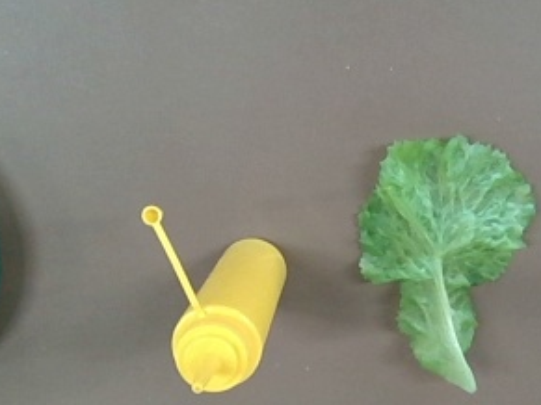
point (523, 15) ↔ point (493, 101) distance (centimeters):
5.8
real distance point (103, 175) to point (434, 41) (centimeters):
24.3
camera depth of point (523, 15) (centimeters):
45.6
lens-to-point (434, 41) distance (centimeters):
46.7
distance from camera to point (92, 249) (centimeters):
52.7
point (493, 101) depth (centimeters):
47.0
